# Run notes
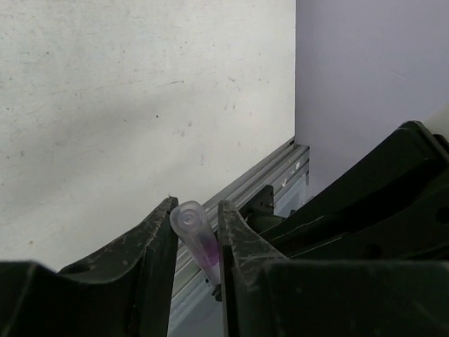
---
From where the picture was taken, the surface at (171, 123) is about 14.1 inches away.
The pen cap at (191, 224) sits 4.7 inches from the camera.
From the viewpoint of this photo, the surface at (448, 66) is 22.5 inches away.
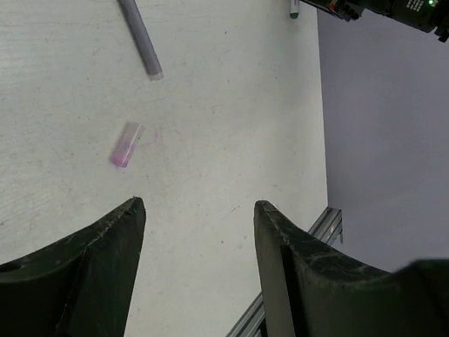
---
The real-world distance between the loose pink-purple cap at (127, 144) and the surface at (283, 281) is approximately 9.1 inches.
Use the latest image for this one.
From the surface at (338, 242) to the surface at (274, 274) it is 30.6 inches.
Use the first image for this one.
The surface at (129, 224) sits 12.9 inches from the camera.
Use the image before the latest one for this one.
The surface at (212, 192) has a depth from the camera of 17.7 inches.
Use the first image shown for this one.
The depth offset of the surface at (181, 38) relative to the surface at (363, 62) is -11.0 inches.
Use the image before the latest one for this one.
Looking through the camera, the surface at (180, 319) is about 17.1 inches away.
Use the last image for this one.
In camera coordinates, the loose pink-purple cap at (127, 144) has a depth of 11.3 inches.
